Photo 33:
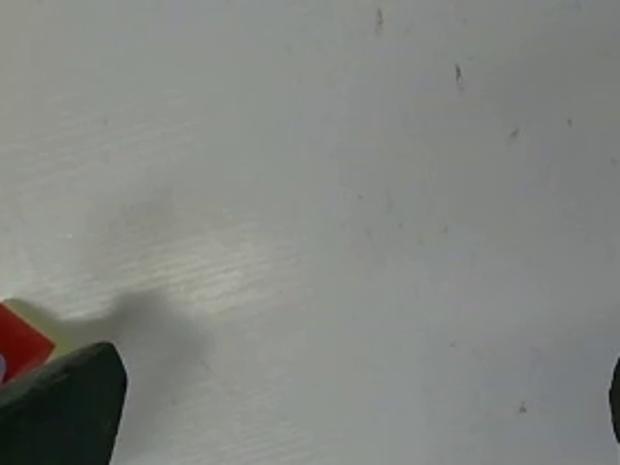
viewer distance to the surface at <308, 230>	320 millimetres
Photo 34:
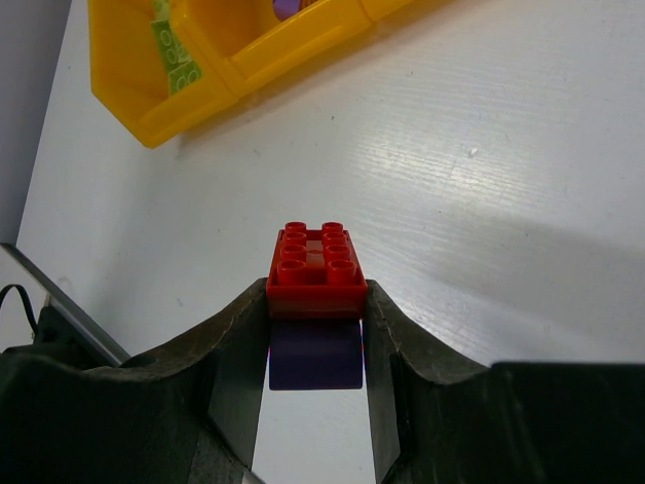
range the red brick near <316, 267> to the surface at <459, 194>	140 millimetres
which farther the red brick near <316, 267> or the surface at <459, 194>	the surface at <459, 194>
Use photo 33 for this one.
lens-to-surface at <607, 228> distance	300 millimetres
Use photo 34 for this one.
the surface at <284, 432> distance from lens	305 millimetres
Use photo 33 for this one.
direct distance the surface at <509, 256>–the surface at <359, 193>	60 millimetres
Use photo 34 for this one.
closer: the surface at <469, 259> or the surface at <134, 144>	the surface at <469, 259>
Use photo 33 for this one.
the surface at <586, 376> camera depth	298 millimetres
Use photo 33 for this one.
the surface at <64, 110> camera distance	340 millimetres
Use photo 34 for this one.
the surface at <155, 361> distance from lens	77 millimetres
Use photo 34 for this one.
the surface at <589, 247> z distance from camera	204 millimetres
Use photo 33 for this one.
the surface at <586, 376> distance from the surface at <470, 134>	97 millimetres
